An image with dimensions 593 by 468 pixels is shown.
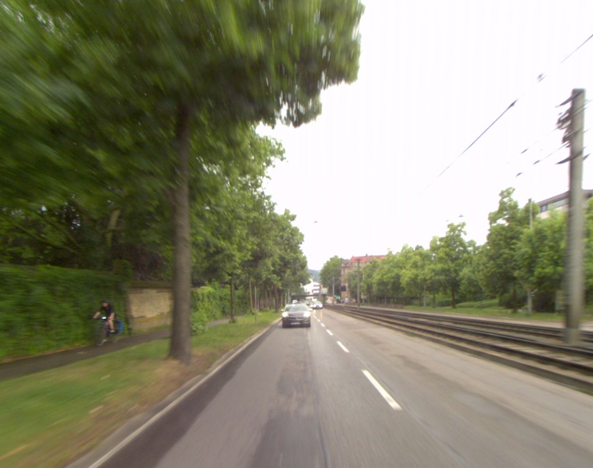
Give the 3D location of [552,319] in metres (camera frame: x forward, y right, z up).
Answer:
(28.66, 19.30, -6.53)

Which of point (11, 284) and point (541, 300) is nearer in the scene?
point (11, 284)

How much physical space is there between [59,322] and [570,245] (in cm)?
1535

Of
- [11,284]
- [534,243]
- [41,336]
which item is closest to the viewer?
[11,284]

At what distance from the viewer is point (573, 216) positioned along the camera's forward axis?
37.1ft

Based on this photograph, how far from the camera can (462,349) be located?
10703 millimetres

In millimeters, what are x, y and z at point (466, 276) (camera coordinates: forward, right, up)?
(45120, 19702, -5095)

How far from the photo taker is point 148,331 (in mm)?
18854

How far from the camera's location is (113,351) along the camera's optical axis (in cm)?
1269

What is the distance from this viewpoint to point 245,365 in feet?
32.2

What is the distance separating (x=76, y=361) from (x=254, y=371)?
16.6 ft

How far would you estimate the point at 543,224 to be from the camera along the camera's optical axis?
106 feet

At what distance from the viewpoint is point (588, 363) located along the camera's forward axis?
28.8 feet

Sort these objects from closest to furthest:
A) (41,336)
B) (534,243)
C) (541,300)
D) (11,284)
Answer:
(11,284) < (41,336) < (534,243) < (541,300)

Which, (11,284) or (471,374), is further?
(11,284)

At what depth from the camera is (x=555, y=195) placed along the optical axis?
180 ft

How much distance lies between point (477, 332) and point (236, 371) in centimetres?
1206

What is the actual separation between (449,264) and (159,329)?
136 ft

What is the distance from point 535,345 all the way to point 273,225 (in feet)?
54.4

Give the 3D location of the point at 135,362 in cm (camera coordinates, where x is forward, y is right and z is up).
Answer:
(883, -377, -302)

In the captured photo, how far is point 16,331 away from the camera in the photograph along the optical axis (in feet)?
32.7

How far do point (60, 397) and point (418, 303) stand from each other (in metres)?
72.2

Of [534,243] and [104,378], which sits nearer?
[104,378]
